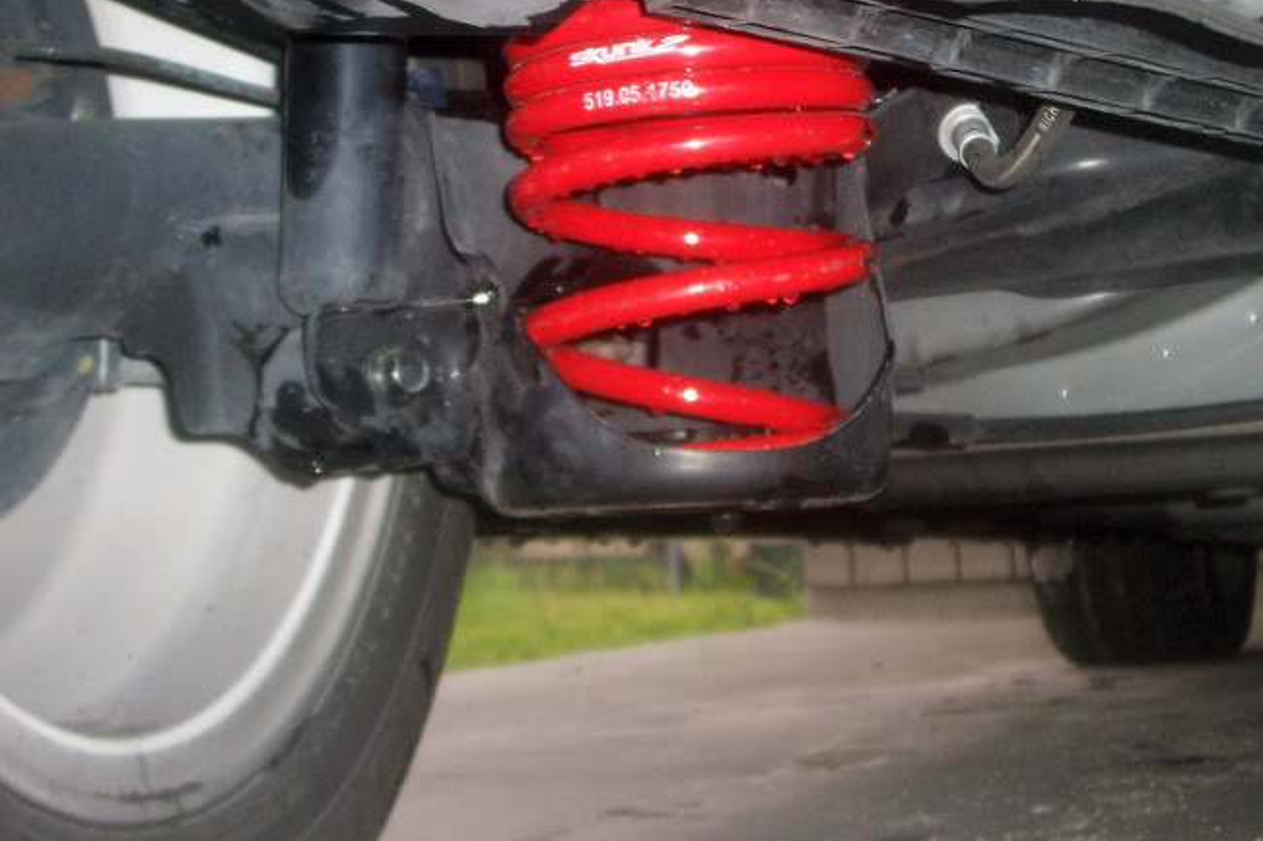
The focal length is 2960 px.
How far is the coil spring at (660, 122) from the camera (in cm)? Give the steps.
Opposite edges: (703, 28), (706, 449)
Real span ≈ 12.3 cm
Span in the image = sqrt((706 - 703)^2 + (449 - 28)^2) = 421 px
Depth = focal length * real span / span in the image = 2960 * 12.3 / 421 = 86.5 cm
